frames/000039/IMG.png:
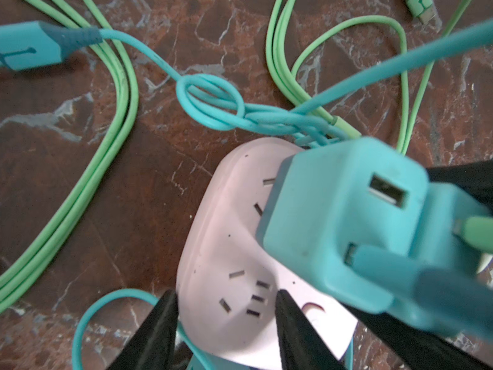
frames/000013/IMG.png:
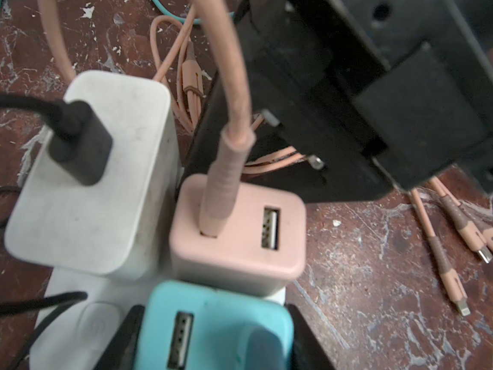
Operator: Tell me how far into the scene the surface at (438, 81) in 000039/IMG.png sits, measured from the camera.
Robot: I'd say 0.182 m.
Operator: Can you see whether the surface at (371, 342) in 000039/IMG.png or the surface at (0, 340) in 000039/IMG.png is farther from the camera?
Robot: Looks like the surface at (371, 342) in 000039/IMG.png.
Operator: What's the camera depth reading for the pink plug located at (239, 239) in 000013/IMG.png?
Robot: About 0.084 m from the camera.
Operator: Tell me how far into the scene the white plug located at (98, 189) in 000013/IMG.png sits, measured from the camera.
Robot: It's about 0.073 m away.
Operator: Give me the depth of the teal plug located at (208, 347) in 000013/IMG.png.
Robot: Depth: 0.076 m.
